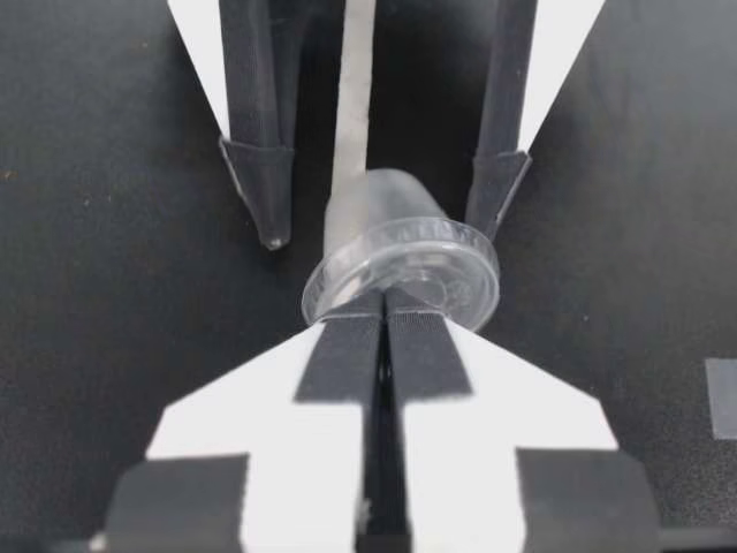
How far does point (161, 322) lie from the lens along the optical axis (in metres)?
0.183

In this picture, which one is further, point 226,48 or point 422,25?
point 422,25

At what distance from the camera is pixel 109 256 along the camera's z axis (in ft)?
0.616

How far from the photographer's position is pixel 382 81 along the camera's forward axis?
0.213 meters

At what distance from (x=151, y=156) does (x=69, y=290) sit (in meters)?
0.042

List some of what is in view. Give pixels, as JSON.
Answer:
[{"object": "cup", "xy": [403, 258]}]

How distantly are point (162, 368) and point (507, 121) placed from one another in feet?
0.328

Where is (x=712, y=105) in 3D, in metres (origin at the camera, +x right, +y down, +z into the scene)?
(0.096, -0.050, 0.220)

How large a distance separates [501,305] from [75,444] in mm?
109

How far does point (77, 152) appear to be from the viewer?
0.197 meters

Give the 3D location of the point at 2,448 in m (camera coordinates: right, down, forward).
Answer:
(-0.090, 0.041, 0.169)

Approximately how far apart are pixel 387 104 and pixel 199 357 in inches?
3.47

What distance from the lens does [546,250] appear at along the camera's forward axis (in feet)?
0.652

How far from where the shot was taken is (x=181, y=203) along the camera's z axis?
0.638ft

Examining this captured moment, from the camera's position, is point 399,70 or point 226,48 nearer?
point 226,48

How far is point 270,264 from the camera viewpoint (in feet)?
0.624

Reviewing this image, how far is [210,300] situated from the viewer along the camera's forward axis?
0.186 metres
